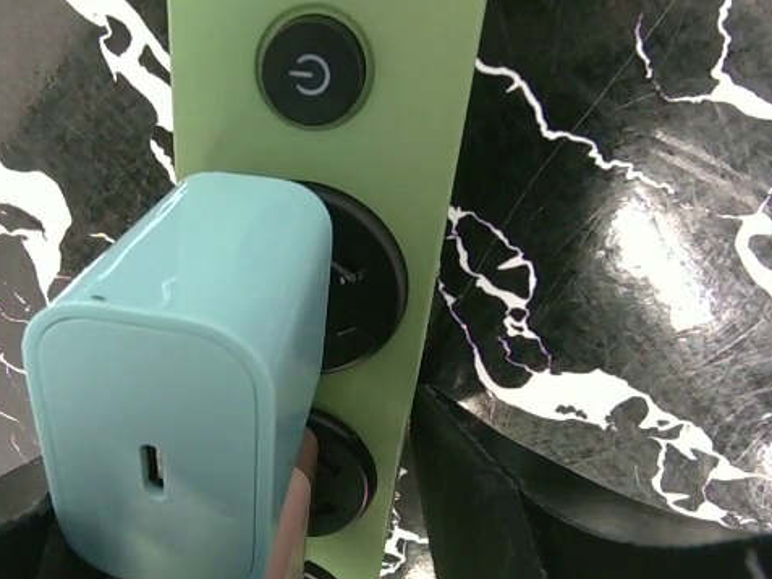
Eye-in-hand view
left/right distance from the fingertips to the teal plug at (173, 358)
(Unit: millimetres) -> 12 mm to the left
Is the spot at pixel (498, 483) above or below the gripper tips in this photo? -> below
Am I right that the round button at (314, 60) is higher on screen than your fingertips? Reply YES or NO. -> YES
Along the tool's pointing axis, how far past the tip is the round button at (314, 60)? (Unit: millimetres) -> 6 mm
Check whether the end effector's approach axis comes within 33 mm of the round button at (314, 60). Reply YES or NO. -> NO
